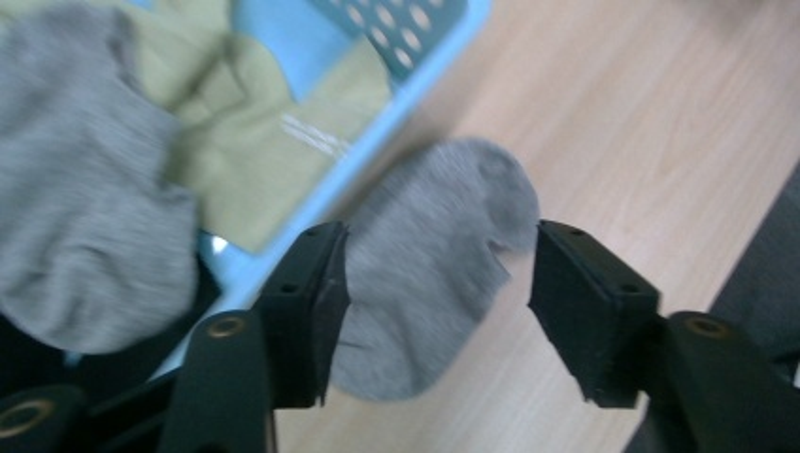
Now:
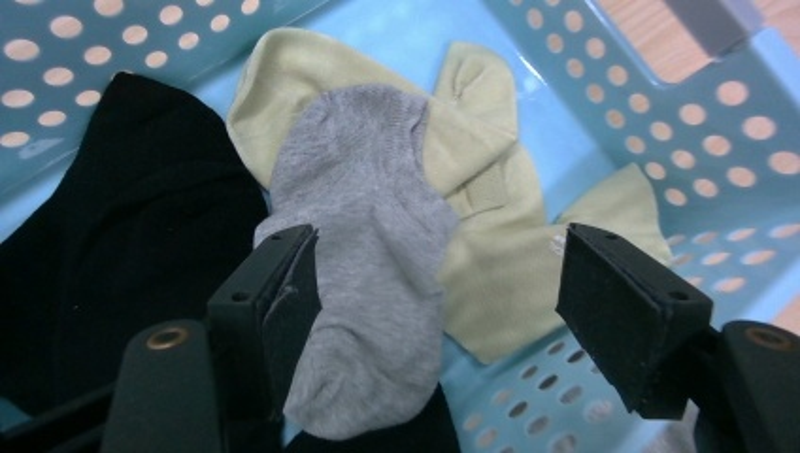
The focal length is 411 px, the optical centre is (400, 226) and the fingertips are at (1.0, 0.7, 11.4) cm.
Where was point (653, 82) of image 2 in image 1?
out of view
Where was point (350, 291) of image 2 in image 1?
[86, 212]
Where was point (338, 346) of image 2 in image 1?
[81, 265]
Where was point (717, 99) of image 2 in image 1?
out of view
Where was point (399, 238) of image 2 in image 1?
[119, 151]
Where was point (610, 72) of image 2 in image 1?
out of view
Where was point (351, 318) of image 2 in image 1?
[90, 237]
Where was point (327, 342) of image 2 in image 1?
[68, 264]
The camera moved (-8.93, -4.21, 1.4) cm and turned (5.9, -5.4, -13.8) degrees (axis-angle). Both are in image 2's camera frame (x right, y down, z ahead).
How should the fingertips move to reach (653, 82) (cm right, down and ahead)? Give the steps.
Same point in image 1: out of view, so can't triangulate
Estimated depth ≈ 16.3 cm
Right of the camera ≈ 10.2 cm
Down from the camera ≈ -5.8 cm
Offset = (right, down, depth) − fingertips = (10.2, -5.8, 16.3) − (1.0, 0.7, 11.4) = (9.2, -6.5, 4.9) cm
Between the fingers? no
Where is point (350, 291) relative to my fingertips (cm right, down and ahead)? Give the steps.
Same point in image 1: (86, 212)
Lens distortion: small
With the camera's turn undone = (86, 212) rotated by (-5.9, 5.4, 13.8) degrees = (151, 189)
Shift in x = 151 − 350 = -199 px
Pixels from centre = 151 − 400 = -249 px
Depth = (focal length × move right − pixels from centre × move ahead) ÷ shift = (411 × (-8.93) − (-249) × 1.4) ÷ (-199) = (-3670.23 − (-348.6)) ÷ (-199) = -3321.63 ÷ (-199) = 16.7 cm
Right of the camera = (x − centre x) × depth ÷ focal length = (350 − 400) × 16.7 ÷ 411 = -2.0 cm
Down from the camera = (y − centre y) × depth ÷ focal length = (291 − 226) × 16.7 ÷ 411 = 2.6 cm
Offset = (right, down, depth) − fingertips = (-2.0, 2.6, 16.7) − (1.0, 0.7, 11.4) = (-3.0, 1.9, 5.3) cm
Between the fingers? no
